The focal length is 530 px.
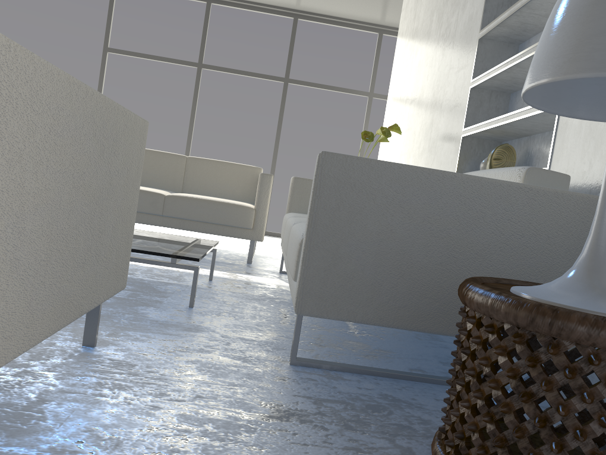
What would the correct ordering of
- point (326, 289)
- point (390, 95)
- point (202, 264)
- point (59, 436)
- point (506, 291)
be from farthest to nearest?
point (390, 95)
point (202, 264)
point (326, 289)
point (506, 291)
point (59, 436)

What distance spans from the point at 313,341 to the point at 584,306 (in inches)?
40.1

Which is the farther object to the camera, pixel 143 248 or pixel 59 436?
pixel 143 248

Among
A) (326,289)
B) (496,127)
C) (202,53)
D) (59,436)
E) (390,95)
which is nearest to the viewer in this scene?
(59,436)

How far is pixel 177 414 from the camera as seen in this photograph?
40.8 inches

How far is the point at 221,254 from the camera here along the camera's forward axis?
3663 millimetres

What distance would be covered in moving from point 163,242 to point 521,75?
176cm

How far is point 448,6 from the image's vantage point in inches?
132

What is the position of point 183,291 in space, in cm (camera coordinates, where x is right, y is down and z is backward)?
(-50, 27, -221)

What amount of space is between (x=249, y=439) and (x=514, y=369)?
0.49 metres

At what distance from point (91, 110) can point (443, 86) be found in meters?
2.67

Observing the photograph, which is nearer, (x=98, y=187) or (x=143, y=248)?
(x=98, y=187)

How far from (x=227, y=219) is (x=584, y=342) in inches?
108

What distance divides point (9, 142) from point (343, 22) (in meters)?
5.67

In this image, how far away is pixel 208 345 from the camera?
1516 millimetres

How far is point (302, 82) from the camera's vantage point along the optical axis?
19.2 feet

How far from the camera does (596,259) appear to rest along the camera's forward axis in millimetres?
928

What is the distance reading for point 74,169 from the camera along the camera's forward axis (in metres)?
0.89

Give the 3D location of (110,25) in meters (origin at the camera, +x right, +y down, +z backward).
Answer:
(-2.08, -2.18, -5.70)

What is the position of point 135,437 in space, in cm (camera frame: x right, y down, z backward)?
(-29, 37, -92)

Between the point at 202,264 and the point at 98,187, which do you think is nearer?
the point at 98,187

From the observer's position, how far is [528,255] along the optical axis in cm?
143

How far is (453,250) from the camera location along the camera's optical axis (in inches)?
55.6
